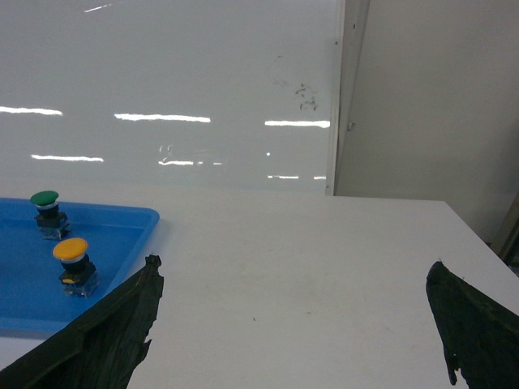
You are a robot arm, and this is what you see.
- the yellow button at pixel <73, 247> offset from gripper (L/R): 24.9 centimeters to the left
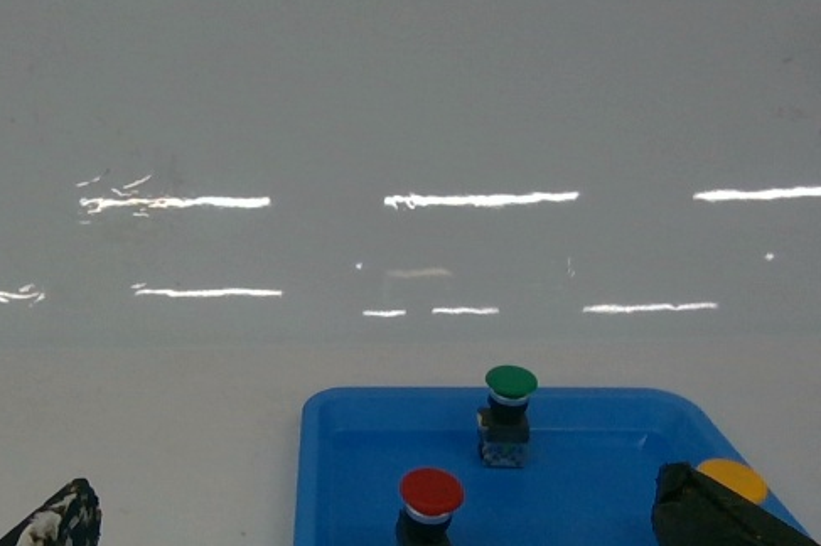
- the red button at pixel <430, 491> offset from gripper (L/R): 5.6 centimeters to the right
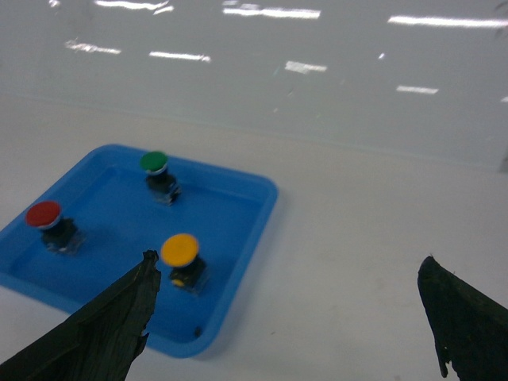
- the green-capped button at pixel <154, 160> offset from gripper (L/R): 15.1 centimeters to the left
